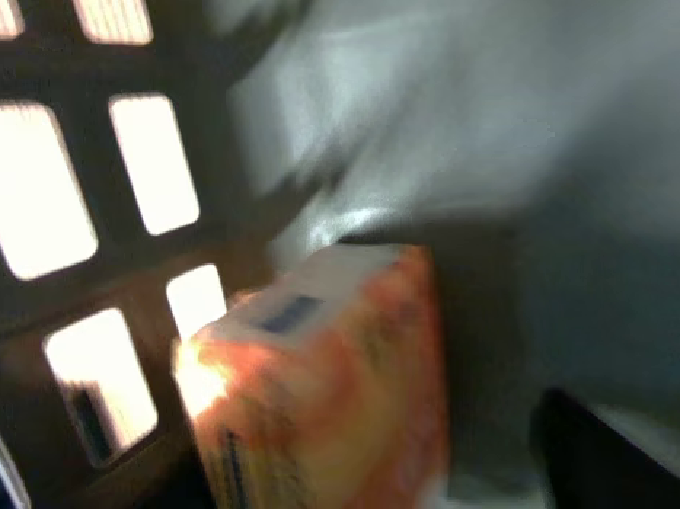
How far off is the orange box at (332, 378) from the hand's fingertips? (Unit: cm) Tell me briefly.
The orange box at (332, 378) is located 3.1 cm from the end effector's fingertips.
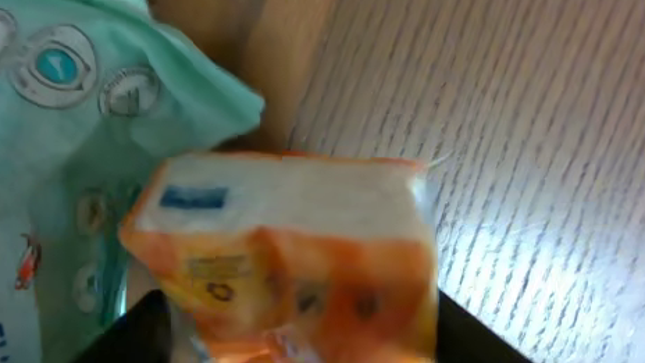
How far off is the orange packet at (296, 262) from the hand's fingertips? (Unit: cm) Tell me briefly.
The orange packet at (296, 262) is located 2.9 cm from the end effector's fingertips.
